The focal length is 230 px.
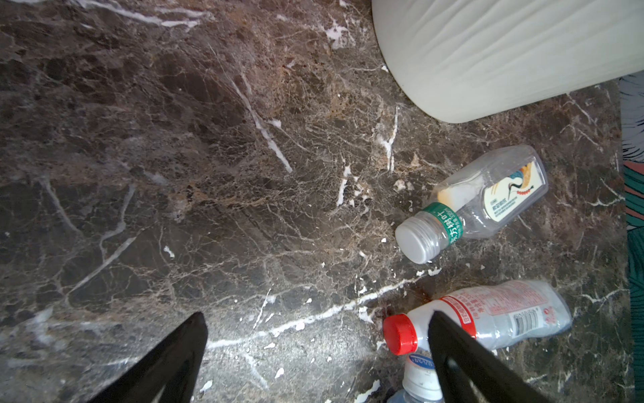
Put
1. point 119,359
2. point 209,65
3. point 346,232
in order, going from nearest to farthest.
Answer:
1. point 119,359
2. point 209,65
3. point 346,232

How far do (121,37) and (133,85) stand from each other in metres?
0.03

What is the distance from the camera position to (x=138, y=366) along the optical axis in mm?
66

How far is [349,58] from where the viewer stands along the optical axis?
23.4 centimetres

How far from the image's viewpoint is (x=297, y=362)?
192mm

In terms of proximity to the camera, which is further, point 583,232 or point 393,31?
point 583,232

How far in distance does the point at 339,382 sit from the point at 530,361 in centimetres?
30.6

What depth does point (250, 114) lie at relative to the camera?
0.627ft

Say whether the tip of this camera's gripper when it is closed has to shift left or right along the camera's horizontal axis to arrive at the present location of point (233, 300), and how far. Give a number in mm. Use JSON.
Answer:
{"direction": "left", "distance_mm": 63}

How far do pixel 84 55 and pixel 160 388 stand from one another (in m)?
0.20

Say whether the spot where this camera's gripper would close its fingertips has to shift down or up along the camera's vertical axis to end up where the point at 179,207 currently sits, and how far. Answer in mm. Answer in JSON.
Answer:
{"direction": "up", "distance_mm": 42}

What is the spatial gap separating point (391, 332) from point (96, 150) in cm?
27.1

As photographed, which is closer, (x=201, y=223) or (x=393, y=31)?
(x=201, y=223)

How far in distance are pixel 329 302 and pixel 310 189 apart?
0.321 ft

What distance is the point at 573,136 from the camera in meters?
0.41

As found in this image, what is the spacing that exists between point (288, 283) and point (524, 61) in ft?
0.81

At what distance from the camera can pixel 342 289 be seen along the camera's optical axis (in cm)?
21.3

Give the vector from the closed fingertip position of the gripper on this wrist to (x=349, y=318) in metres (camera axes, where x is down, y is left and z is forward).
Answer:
(0.058, -0.032, 0.119)

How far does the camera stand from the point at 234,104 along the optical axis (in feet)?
0.61

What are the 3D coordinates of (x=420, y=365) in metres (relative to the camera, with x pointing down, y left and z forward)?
(0.139, -0.091, 0.197)

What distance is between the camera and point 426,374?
19.2 cm

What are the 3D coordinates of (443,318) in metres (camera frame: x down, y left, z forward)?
(0.044, -0.049, 0.086)

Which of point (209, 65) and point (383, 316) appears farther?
point (383, 316)

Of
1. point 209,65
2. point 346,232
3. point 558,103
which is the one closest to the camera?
point 209,65

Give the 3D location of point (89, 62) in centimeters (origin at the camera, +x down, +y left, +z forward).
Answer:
(-8.3, 15.3, 15.3)

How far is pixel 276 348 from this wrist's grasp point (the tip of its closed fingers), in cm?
11.9

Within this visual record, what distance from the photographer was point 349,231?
0.22 m
